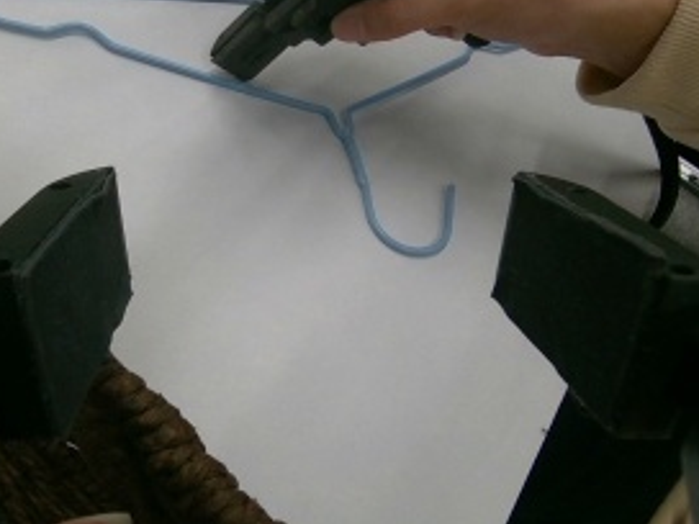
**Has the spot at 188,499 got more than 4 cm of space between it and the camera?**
yes

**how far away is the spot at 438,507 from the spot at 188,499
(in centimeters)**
I'd say 16.5 cm.

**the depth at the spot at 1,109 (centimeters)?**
I'd estimate 25.0 cm.

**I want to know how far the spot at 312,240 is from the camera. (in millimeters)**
Approximately 279 mm.

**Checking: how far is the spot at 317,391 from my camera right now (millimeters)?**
The depth is 240 mm.

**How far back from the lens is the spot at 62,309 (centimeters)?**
Roughly 7.8 cm from the viewpoint.

